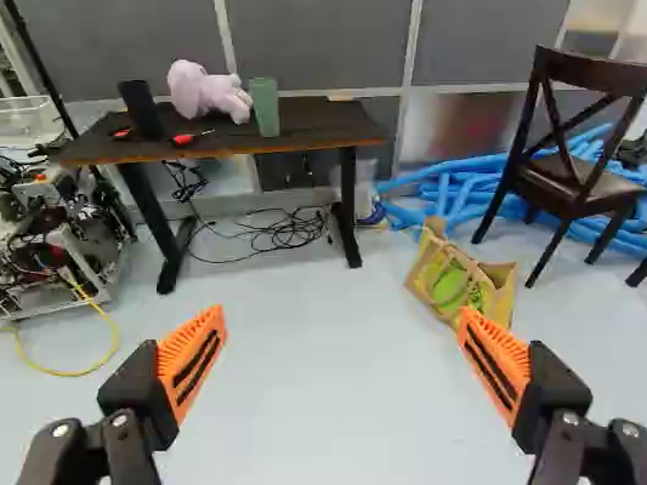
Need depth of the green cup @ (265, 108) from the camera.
0.990 m
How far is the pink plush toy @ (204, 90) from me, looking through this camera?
1.129 m
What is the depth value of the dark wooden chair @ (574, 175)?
1.010 m
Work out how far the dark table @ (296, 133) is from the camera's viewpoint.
1.061 m
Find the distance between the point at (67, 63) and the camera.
1.351 m
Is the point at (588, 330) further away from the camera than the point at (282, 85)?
no
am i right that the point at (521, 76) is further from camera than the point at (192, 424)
yes
